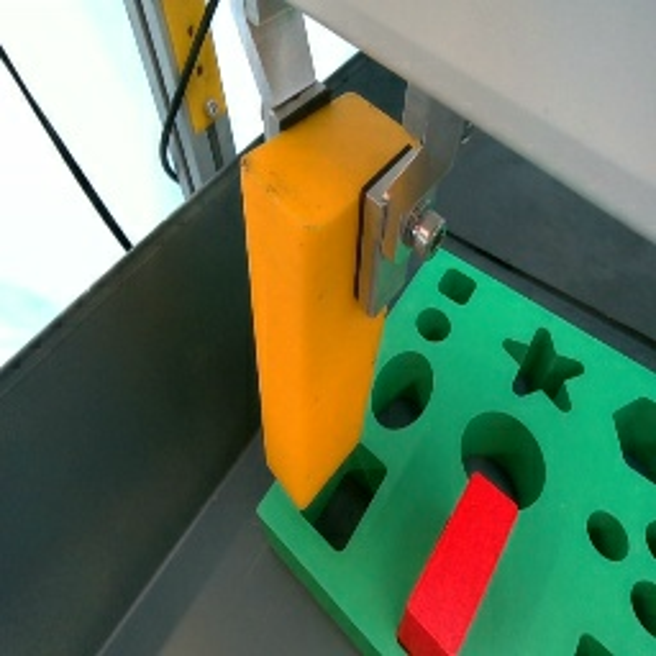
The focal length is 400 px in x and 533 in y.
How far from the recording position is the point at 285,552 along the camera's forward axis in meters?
0.251

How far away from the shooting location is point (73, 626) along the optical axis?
24.5 cm

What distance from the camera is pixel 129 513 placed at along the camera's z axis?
0.261 metres

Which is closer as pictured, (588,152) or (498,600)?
(588,152)

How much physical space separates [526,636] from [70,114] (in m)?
0.367

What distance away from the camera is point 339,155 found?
4.83 inches

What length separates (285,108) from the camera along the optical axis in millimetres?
128

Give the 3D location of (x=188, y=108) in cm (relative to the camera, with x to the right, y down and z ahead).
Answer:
(-9.5, -11.9, 28.7)

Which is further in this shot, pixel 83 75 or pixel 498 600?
pixel 83 75

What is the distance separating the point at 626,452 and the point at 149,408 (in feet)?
1.146

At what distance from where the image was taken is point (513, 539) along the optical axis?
0.235 m

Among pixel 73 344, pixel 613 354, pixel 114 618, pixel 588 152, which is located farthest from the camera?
pixel 613 354

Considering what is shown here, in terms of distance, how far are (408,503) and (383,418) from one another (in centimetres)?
8.5

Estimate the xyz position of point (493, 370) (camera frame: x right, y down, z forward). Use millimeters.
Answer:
(127, 23, 292)

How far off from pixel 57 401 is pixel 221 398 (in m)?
0.109

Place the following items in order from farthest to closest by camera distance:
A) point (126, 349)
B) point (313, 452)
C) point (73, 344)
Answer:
point (126, 349)
point (73, 344)
point (313, 452)

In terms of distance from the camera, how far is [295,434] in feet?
0.586

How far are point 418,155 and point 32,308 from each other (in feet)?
0.947

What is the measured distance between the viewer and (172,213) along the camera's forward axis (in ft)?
0.813

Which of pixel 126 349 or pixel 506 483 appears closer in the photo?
pixel 126 349

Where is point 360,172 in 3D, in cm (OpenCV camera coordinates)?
(1.2, -3.5, 11.9)

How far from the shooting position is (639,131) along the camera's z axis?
0.058 m

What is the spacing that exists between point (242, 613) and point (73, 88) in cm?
28.8
